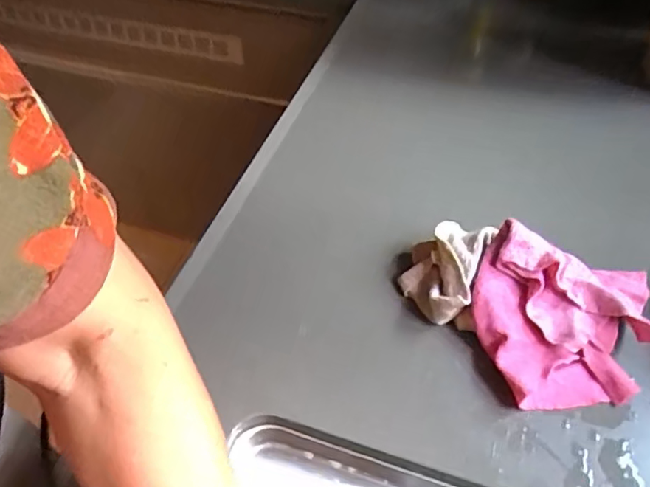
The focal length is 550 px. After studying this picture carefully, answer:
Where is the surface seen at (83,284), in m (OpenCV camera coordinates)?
(-0.101, 0.017, 0.225)

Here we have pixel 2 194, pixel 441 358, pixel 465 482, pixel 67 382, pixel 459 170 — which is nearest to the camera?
pixel 2 194

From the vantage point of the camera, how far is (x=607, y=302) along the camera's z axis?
40.6 centimetres

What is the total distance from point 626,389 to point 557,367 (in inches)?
1.84

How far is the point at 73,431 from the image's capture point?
252 millimetres

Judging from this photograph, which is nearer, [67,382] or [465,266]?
[67,382]

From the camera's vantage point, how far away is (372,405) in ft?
1.348

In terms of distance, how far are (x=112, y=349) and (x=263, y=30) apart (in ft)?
2.901

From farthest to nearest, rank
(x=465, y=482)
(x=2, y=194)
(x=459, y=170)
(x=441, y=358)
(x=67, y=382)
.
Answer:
(x=459, y=170) → (x=441, y=358) → (x=465, y=482) → (x=67, y=382) → (x=2, y=194)

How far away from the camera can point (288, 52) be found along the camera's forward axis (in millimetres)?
1020

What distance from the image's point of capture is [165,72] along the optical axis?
3.814 feet

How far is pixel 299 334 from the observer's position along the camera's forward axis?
18.37 inches

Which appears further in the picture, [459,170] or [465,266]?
[459,170]

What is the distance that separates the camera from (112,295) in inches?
9.55

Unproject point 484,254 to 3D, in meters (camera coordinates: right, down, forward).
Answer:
(0.124, 0.009, 0.438)

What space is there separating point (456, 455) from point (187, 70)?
99.0 cm

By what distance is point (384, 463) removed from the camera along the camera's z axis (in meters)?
0.375

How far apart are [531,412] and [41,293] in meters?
0.325

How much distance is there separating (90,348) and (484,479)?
26.1 centimetres

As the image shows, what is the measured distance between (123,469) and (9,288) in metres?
0.105

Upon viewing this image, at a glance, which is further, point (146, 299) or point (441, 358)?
point (441, 358)

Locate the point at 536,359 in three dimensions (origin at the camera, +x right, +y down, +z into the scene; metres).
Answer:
(0.150, 0.083, 0.399)

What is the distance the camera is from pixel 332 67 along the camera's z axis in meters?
0.862
